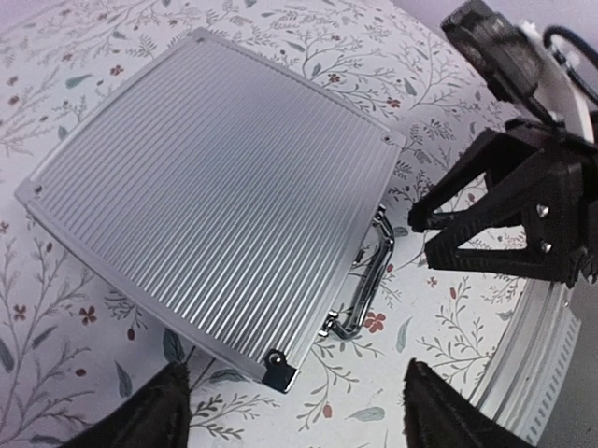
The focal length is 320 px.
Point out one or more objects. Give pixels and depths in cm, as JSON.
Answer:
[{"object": "handle", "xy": [369, 280], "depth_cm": 24.4}]

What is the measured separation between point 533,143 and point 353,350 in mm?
185

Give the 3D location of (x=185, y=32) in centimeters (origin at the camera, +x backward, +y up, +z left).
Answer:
(-32.2, 22.6, 13.3)

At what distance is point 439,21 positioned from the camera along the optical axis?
1.587 feet

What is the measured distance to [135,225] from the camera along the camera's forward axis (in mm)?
161

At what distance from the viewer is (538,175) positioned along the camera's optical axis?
112 mm

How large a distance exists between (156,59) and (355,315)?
0.252m

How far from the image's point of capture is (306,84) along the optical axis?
23.4 cm

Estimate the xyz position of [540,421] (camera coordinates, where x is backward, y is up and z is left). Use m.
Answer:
(-0.224, -0.218, -0.264)

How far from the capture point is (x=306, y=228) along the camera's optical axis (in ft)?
0.605

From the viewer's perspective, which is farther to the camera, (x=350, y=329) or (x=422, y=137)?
(x=422, y=137)

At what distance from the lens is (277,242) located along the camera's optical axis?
0.177m

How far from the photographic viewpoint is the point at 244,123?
206 mm

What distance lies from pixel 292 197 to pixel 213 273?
0.065m

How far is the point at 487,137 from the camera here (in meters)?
0.171

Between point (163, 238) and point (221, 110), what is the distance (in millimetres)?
98

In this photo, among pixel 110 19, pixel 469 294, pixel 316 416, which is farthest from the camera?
pixel 110 19

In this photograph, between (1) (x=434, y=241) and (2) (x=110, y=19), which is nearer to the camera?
(1) (x=434, y=241)
